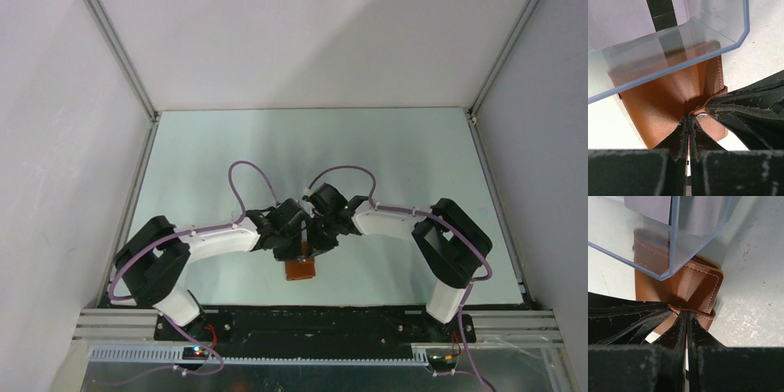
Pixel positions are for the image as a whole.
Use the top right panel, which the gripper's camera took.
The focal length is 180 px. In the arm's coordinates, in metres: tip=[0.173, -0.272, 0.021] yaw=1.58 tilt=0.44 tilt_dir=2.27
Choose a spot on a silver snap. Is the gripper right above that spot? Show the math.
Silver snap: pixel (701, 116)
Where the gripper would land: (683, 109)
Offset right in the image: about 0.013 m
Offset up in the image: about -0.001 m
Image right, in the arm's axes = (cos(yaw), sin(yaw)) = (cos(1.58), sin(1.58)) = (-0.009, 1.000)
Image up, in the arm's axes = (-sin(yaw), cos(yaw)) = (-1.000, -0.009)
Move = offset right * image right + offset up * image up = 0.013 * (-0.009, 1.000) + (-0.001) * (-1.000, -0.009) = (0.001, 0.013) m
Goal = tip + move = (0.173, -0.272) + (0.001, 0.013) = (0.174, -0.259) m
Distance to move = sqrt(0.001^2 + 0.013^2) = 0.013 m
Lined up (within 0.02 m)? 0.013 < 0.02, so yes
